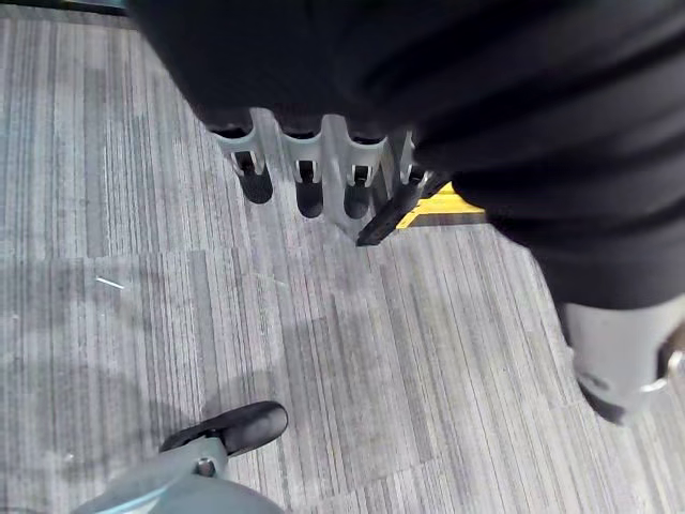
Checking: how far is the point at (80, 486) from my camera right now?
Somewhere near 18.8 inches.
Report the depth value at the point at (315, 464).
The depth is 22.4 inches.
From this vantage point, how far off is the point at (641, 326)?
The camera is 3.2 inches from the point at (641, 326).
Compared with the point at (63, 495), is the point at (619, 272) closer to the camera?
Yes
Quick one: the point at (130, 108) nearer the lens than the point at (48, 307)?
No
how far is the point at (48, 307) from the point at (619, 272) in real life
I'd say 27.2 inches.
